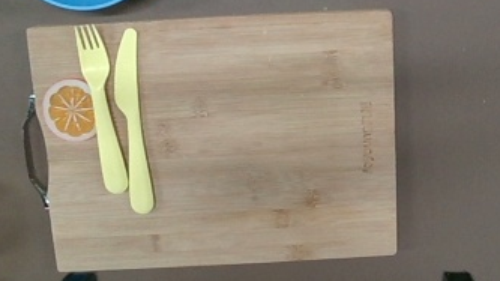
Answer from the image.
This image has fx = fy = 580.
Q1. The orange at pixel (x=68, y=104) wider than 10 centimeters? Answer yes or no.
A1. No.

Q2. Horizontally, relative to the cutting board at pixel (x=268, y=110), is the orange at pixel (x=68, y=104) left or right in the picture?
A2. Left.

